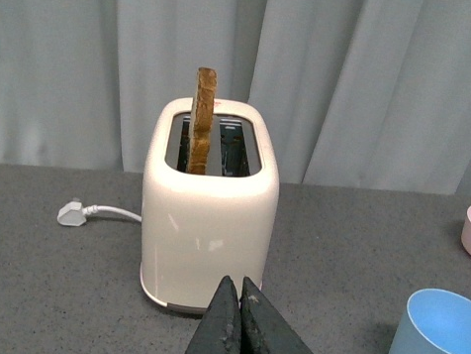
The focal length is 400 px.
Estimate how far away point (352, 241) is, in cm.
55.4
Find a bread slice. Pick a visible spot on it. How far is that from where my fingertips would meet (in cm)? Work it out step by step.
Where the fingertips would meet: pixel (229, 302), depth ≈ 10.2 cm
Bread slice: pixel (200, 126), depth ≈ 32.8 cm
Ahead = object depth − fingertip depth = 32.8 − 10.2 = 22.6 cm
Right of the fingertips ≈ -0.4 cm
Down from the fingertips ≈ -9.8 cm
Distance = √(ahead² + right² + down²) = √(22.6² + (-0.4)² + (-9.8)²) = 24.6 cm
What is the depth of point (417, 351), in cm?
33.3
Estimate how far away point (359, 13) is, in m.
0.504
